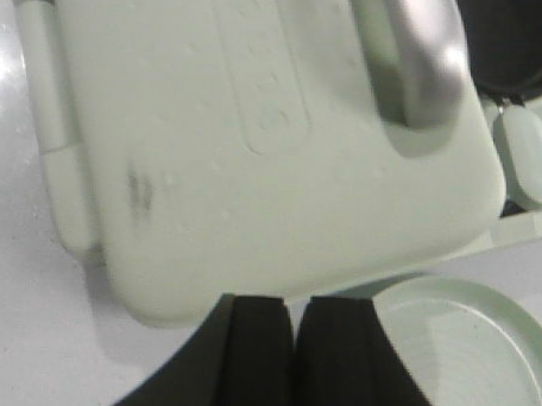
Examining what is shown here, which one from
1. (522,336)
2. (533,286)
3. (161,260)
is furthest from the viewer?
(533,286)

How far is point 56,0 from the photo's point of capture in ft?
0.901

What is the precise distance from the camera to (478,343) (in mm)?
378

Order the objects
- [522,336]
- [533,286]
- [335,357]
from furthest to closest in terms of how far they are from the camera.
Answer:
[533,286] > [522,336] > [335,357]

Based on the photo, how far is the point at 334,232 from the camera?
0.805 feet

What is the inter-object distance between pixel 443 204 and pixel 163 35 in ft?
0.470

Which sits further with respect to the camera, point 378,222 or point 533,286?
point 533,286

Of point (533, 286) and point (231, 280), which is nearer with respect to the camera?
point (231, 280)

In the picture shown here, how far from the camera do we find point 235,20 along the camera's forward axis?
0.861ft

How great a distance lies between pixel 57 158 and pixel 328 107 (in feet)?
0.394

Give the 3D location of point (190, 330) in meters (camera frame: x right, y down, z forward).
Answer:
(-0.046, 0.073, 0.336)

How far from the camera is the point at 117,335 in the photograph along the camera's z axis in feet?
1.073

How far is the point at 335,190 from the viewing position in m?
0.248

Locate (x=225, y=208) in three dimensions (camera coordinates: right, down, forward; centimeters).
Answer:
(-1.9, 0.2, 24.5)

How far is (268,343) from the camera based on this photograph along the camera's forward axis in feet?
0.321

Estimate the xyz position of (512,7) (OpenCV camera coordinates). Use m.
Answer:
(0.164, -0.133, 0.393)

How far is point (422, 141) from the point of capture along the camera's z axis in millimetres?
252

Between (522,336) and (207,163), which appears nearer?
(207,163)

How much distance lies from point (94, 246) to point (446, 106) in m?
0.158

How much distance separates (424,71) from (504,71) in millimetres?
169

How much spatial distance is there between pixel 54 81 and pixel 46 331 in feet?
0.441

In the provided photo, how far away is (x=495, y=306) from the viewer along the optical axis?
0.379 meters

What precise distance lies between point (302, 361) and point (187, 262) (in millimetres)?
149
